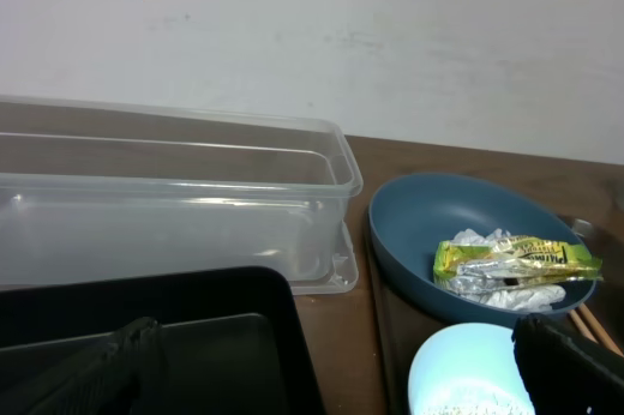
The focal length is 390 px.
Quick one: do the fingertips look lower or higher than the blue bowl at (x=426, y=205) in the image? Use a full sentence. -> The fingertips are lower in the image.
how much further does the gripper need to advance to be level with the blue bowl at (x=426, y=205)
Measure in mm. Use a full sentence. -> Counting only the direction the gripper points, the blue bowl at (x=426, y=205) is ahead of the jaw tips by 311 millimetres.
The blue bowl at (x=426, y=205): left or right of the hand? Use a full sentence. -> Relative to my fingers, the blue bowl at (x=426, y=205) is on my right.
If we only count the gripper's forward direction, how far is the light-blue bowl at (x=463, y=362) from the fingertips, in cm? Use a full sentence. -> Along where the gripper points, the separation between its tips and the light-blue bowl at (x=463, y=362) is 11 centimetres.
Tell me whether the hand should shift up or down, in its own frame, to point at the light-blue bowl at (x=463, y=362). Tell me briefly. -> It's down.
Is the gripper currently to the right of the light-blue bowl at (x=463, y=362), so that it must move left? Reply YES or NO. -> NO.
